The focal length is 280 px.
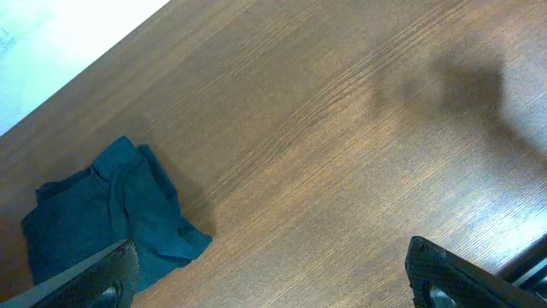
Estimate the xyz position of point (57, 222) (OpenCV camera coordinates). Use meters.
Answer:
(-0.354, 0.110, 0.449)

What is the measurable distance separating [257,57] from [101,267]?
0.478 m

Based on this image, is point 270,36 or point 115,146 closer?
point 115,146

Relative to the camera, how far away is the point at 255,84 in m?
0.495

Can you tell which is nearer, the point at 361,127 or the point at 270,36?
the point at 361,127

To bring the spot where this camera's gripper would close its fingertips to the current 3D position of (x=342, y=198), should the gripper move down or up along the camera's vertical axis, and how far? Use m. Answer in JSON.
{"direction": "down", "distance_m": 0.032}

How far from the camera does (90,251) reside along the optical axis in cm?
43.1

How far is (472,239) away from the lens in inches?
14.62

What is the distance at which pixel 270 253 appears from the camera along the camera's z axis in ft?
1.380

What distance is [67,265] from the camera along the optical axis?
429 mm

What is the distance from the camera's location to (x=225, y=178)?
1.524ft

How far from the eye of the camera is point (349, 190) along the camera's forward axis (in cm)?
41.9

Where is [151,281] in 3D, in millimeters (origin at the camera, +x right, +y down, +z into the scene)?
(-182, 189, 408)

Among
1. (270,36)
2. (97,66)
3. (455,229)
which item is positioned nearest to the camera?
(455,229)

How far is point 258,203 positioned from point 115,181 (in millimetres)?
227

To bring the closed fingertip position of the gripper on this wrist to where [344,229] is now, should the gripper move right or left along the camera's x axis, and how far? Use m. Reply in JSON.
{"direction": "right", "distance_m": 0.105}

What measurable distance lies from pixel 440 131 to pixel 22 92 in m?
0.775

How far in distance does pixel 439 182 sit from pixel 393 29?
26.3 cm

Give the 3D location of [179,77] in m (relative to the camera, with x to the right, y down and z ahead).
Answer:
(-0.181, -0.148, 0.532)

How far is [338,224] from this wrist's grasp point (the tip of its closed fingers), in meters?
0.337

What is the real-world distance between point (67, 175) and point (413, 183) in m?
0.616

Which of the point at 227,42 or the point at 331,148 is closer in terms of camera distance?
the point at 331,148

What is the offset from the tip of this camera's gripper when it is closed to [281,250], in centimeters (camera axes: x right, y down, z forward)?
(1.2, 11.1, 32.3)

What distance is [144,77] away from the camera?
0.551 m

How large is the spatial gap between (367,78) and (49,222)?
57.1 centimetres

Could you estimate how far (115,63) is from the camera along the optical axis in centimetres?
57.4

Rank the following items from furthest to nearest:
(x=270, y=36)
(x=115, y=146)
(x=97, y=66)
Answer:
(x=97, y=66), (x=270, y=36), (x=115, y=146)
